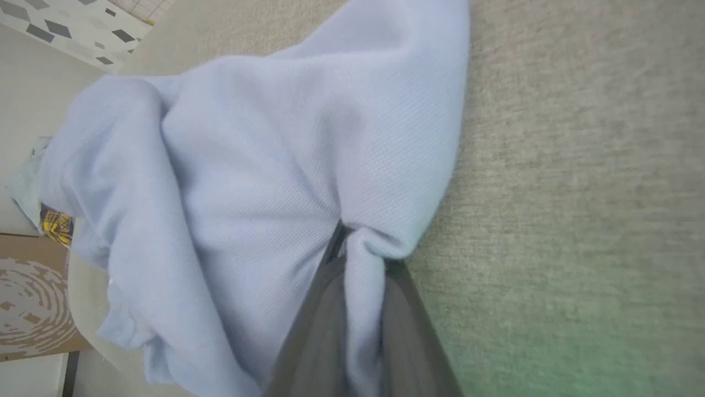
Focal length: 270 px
Query: Taking the point at (502, 129) as the reference, how far behind it is the point at (61, 192) in depth?
Result: 0.064 m.
Query: Next: the point at (84, 201) or the point at (596, 271), which is closer to the camera?
Result: The point at (596, 271) is nearer the lens.
Query: At what distance from the camera does the point at (585, 320) appear?
Result: Roughly 0.065 m from the viewpoint.
Query: Looking at this photo, what's the depth of the point at (467, 199)?
Result: Approximately 0.083 m.
Query: At what distance from the camera does the point at (556, 157) appear?
Result: I'd say 0.073 m.
